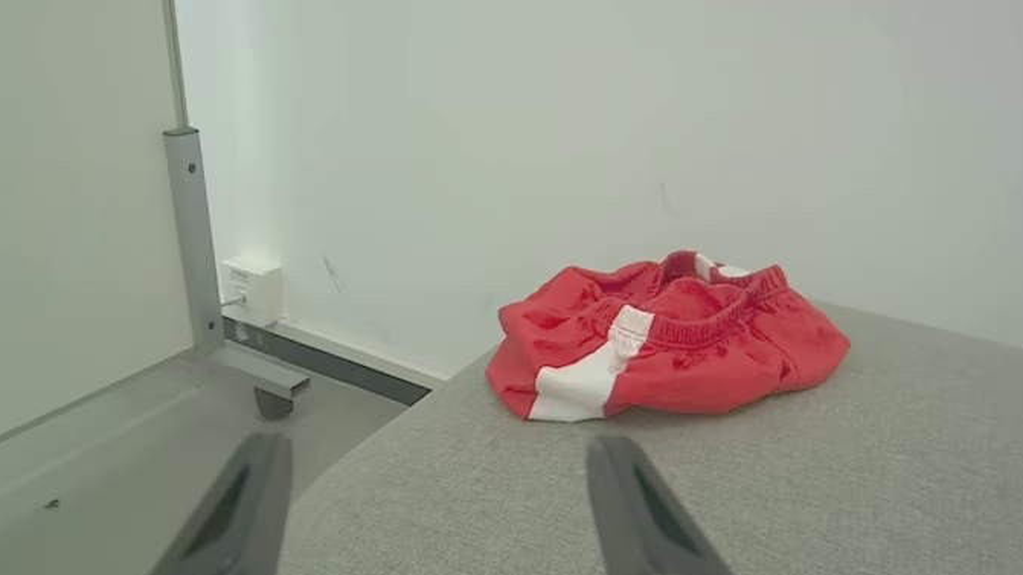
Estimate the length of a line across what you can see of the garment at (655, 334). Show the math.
True size ≈ 19.3 cm
Edges: (500, 343), (835, 325)
Size in pixels = √((835 - 500)² + (343 - 325)²) = 335 px
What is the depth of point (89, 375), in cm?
91.5
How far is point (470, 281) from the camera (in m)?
0.93
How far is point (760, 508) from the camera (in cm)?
31.2
